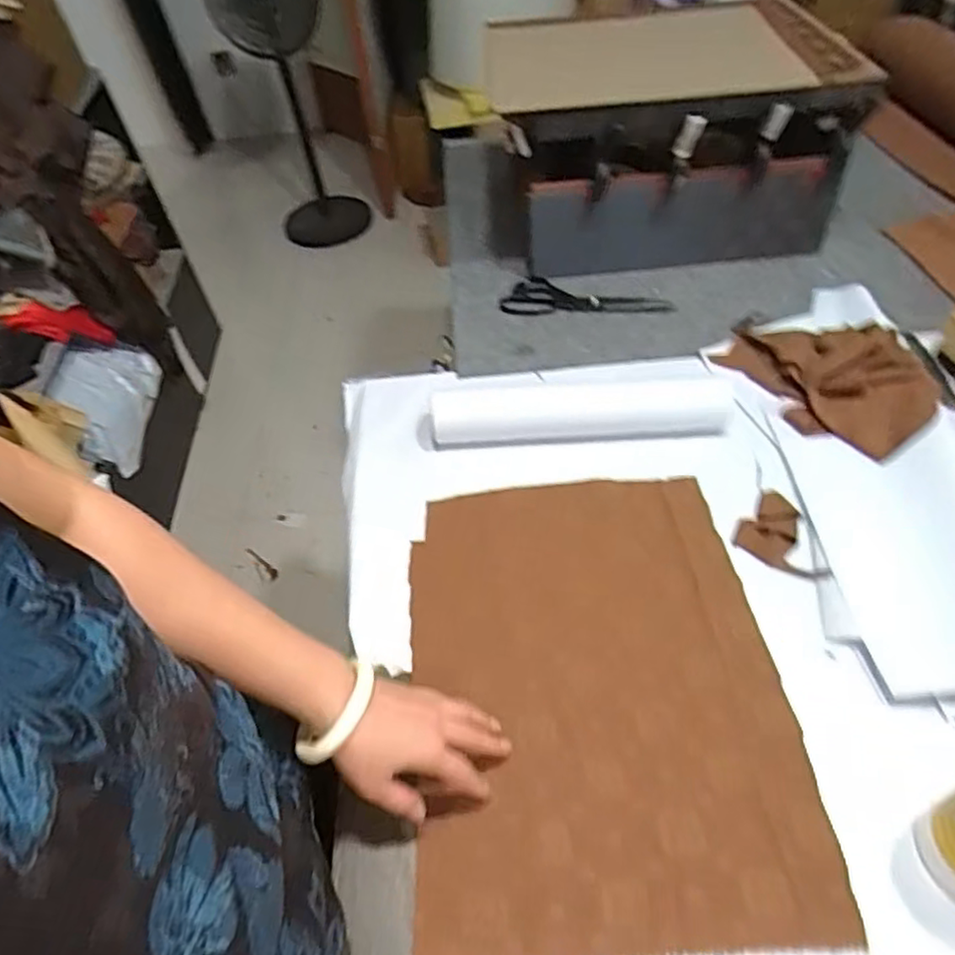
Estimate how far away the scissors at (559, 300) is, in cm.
100.0
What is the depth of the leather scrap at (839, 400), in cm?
84.4
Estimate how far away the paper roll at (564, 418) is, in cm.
84.4
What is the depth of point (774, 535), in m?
0.73
